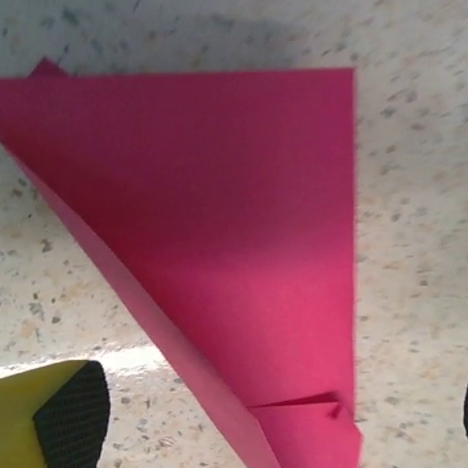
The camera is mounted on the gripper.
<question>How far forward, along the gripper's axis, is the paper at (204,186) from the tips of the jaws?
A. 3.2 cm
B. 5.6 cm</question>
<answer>B</answer>
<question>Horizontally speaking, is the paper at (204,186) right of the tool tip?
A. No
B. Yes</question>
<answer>A</answer>
